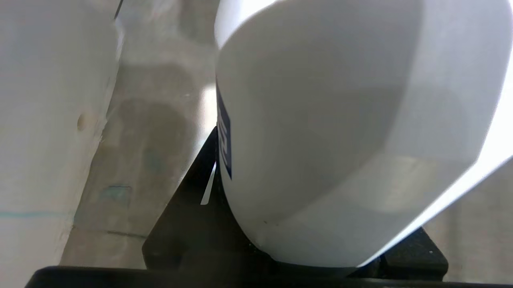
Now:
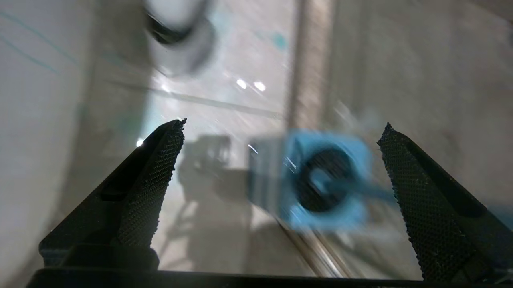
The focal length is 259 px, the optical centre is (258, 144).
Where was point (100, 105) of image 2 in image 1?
[97, 260]
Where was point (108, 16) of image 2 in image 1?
[128, 127]
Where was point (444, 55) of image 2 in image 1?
out of view
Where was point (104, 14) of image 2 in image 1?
[123, 125]
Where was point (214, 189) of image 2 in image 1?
out of view
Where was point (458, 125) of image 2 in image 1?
out of view
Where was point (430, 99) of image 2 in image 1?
out of view
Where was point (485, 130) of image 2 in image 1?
out of view
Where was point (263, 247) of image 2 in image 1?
out of view
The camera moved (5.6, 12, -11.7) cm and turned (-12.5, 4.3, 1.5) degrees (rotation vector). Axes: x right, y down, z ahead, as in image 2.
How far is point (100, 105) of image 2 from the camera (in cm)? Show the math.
Match in image 1: (97, 260)
Lens distortion: small
With the camera's turn undone = (97, 260) rotated by (12.5, -4.3, -1.5) degrees = (84, 205)
Disparity in y = 205 - 105 = 100 px
Pixels from centre = 205 - 144 = 61 px
Depth = (focal length × move down - pixels from centre × move ahead) / disparity = (259 × 12 - 61 × (-11.7)) / 100 = (3108 - (-713.7)) / 100 = 3821.7 / 100 = 38.2 cm
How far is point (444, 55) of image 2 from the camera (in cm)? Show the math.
Match in image 1: out of view, so can't triangulate
Depth by eye ≈ 57.0 cm
